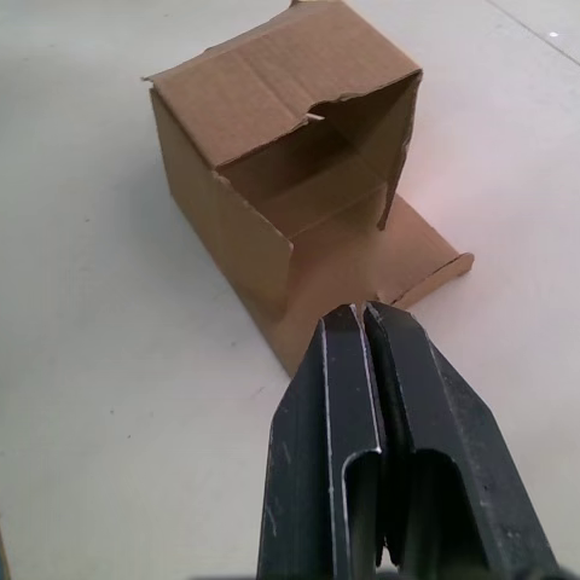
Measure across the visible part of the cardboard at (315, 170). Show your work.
Real size ≈ 11.2 cm
Edge pixels: (200, 237), (412, 115)
Size in pixels = √((412 − 200)² + (237 − 115)²) = 245 px
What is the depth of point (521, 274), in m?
0.22
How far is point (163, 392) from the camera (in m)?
0.20
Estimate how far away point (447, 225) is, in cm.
23.4
